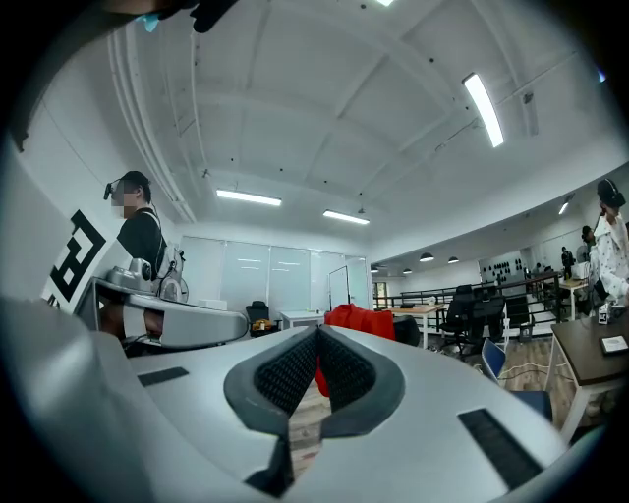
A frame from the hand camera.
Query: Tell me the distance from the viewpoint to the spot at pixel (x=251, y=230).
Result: 3.77 meters
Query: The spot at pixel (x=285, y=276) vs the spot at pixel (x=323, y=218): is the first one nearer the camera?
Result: yes
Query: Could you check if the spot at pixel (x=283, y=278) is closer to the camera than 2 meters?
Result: no
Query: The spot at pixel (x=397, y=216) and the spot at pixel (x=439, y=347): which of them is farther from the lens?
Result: the spot at pixel (x=397, y=216)
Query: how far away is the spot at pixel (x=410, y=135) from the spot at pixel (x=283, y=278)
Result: 4.33 meters
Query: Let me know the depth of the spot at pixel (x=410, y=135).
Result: 2.12 meters
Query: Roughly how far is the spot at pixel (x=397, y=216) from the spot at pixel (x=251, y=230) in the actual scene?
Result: 4.30 meters
